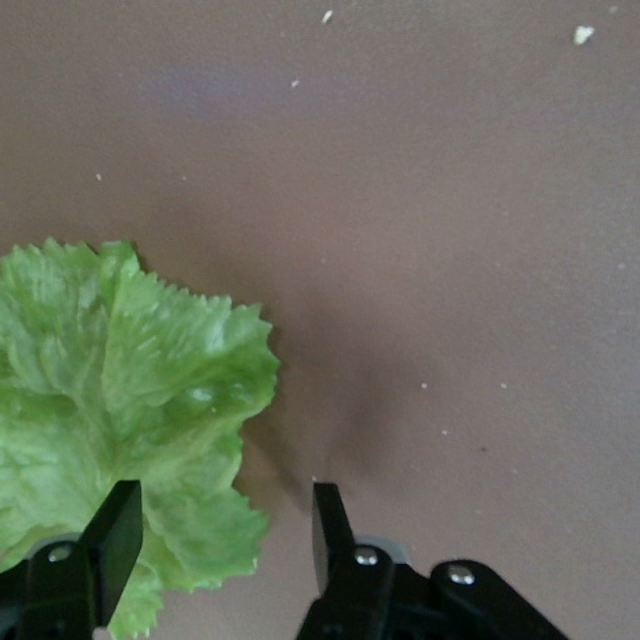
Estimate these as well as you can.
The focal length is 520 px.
How far off is the lettuce leaf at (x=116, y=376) from the hand's fingertips?
Roughly 5.6 cm
